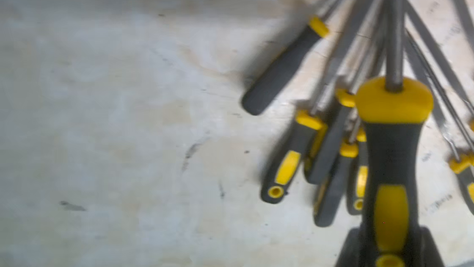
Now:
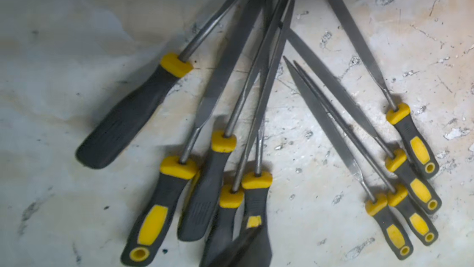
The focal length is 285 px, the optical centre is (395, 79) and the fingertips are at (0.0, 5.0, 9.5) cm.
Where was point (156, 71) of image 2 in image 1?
[303, 33]
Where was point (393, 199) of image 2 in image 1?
out of view
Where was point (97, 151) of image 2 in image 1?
[256, 101]
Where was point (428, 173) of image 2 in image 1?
out of view
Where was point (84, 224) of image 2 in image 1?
[229, 165]
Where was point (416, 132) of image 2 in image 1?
out of view
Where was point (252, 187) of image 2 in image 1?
[364, 140]
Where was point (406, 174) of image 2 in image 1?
out of view
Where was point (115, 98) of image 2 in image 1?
[268, 55]
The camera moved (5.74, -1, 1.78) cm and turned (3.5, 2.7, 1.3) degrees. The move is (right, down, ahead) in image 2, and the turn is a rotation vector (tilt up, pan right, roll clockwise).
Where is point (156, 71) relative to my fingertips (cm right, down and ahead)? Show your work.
In image 1: (303, 33)
Lens distortion: small
With the camera's turn undone = (303, 33) rotated by (-3.5, -2.7, -1.3) degrees = (288, 52)
Disparity in x = 288 − 156 = 132 px
Pixels from centre = 288 − 395 = -107 px
Depth = (focal length × move right − pixels from centre × move ahead) / disparity = (285 × 5.74 − (-107) × 1.78) / 132 = (1635.9 − (-190.46)) / 132 = 1826.36 / 132 = 13.8 cm
Right of the camera = (x − centre x) × depth / focal length = (156 − 395) × 13.8 / 285 = -11.6 cm
Down from the camera = (y − centre y) × depth / focal length = (71 − 79) × 13.8 / 285 = -0.4 cm
Offset = (right, down, depth) − fingertips = (-11.6, -0.4, 13.8) − (0.0, 5.0, 9.5) = (-11.6, -5.4, 4.3) cm
Between the fingers? no
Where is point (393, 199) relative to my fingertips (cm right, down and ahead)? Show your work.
In image 1: out of view, so can't triangulate
Depth ≈ 21.0 cm
Right of the camera ≈ -0.1 cm
Down from the camera ≈ 8.3 cm
Offset = (right, down, depth) − fingertips = (-0.1, 8.3, 21.0) − (0.0, 5.0, 9.5) = (-0.1, 3.3, 11.5) cm
Between the fingers? no
